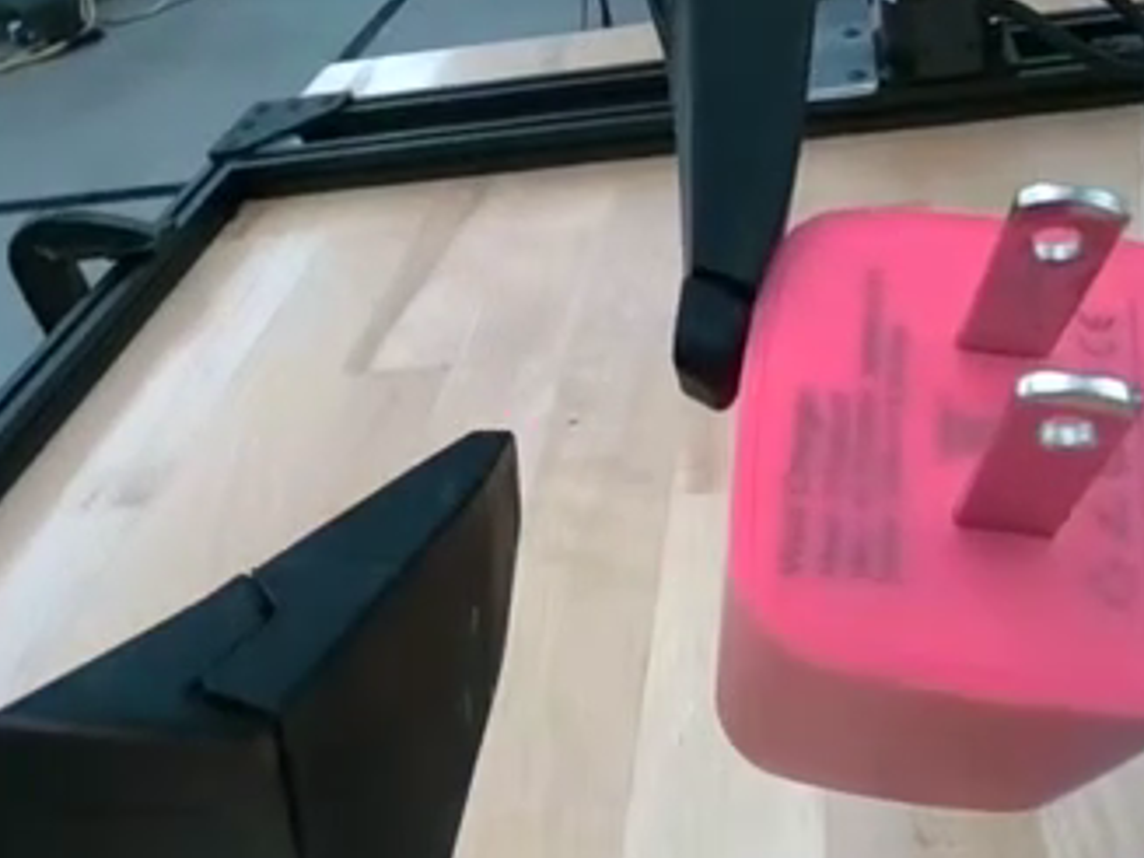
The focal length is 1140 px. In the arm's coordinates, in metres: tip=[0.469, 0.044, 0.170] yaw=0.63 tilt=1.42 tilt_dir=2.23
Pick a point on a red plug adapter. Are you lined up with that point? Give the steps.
Red plug adapter: at (1009, 572)
Spot straight below the gripper: (792, 464)
Gap right in the picture ≈ 0.012 m
Gap up in the picture ≈ -0.037 m
Picture right, in the arm's axes = (cos(yaw), sin(yaw)) = (cos(0.63), sin(0.63)) = (0.808, 0.589)
Picture up, in the arm's axes = (-sin(yaw), cos(yaw)) = (-0.589, 0.808)
Move = gap right · picture right + gap up · picture up = 0.012 · (0.808, 0.589) + (-0.037) · (-0.589, 0.808) = (0.031, -0.023) m
Goal = tip + move = (0.469, 0.044) + (0.031, -0.023) = (0.500, 0.021) m
Length of the move = √(0.031² + (-0.023)²) = 0.039 m
Lined up (within 0.02 m)? 0.039 ≥ 0.02, so no
